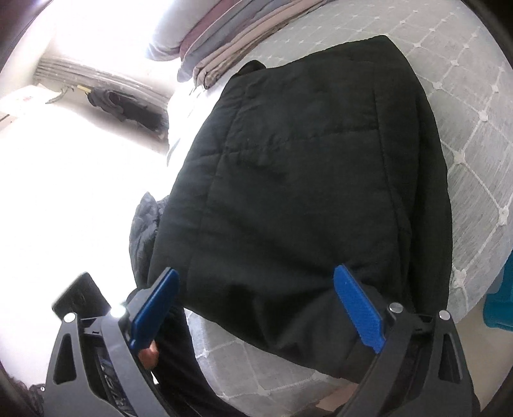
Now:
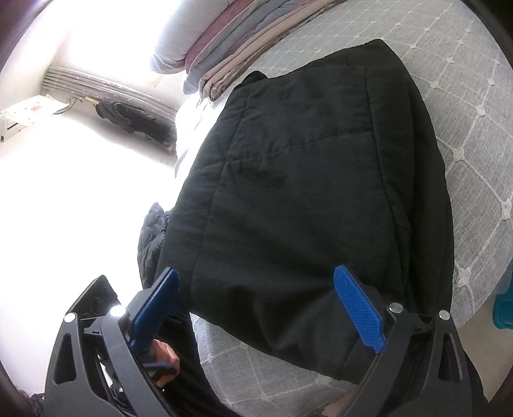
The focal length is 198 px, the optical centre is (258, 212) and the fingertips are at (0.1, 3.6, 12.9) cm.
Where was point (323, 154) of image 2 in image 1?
[326, 151]
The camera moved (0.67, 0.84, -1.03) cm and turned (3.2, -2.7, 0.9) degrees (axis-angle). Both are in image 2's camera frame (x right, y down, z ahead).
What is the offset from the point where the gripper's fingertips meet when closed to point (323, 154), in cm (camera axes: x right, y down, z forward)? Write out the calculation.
In image 1: (326, 151)
Lens distortion: small
With the camera's turn undone = (326, 151) rotated by (-3.2, 2.7, -0.9) degrees = (335, 161)
Shift in x = 335 - 323 = 12 px
Pixels from centre = 335 - 258 = 77 px
Depth = (focal length × move right - pixels from centre × move ahead) / shift = (198 × 0.67 - 77 × (-1.03)) / 12 = (132.66 - (-79.31)) / 12 = 211.97 / 12 = 17.7 cm
Right of the camera ≈ 6.2 cm
Down from the camera ≈ -5.5 cm
Offset = (right, down, depth) - fingertips = (6.2, -5.5, 17.7) - (0.1, 3.6, 12.9) = (6.1, -9.1, 4.8) cm
Would the fingertips close on that exact spot? no
